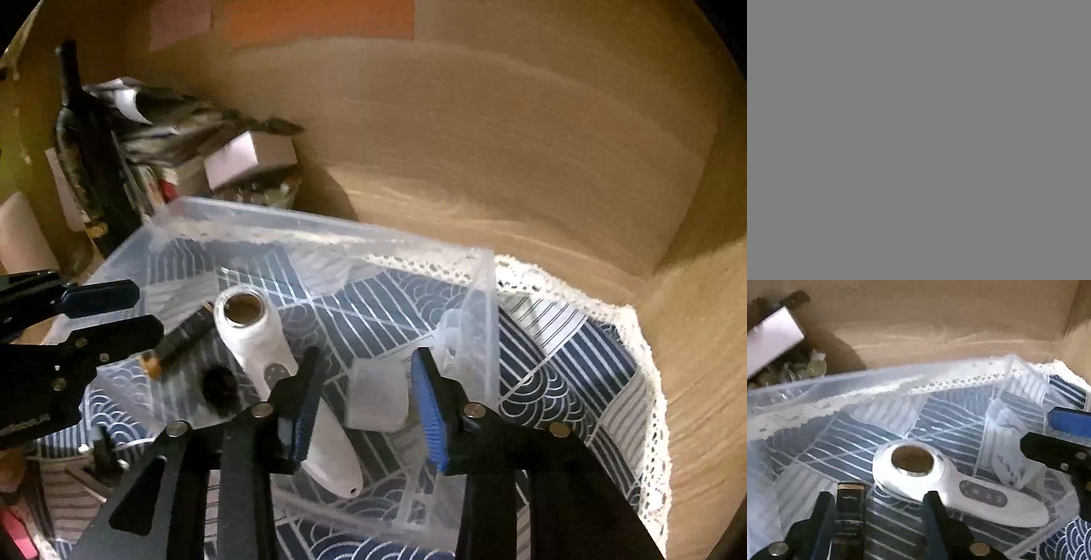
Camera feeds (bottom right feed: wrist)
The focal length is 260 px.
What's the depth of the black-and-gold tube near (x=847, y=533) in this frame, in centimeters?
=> 16.0 centimeters
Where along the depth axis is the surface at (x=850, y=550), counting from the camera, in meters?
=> 0.151 meters
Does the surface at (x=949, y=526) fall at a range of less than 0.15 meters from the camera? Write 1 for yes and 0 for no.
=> 1
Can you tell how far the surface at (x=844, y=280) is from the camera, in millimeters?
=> 248 millimeters
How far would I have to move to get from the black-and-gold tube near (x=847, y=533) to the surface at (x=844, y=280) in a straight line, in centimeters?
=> 24.5 centimeters
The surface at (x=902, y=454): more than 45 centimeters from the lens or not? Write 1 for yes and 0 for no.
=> 0
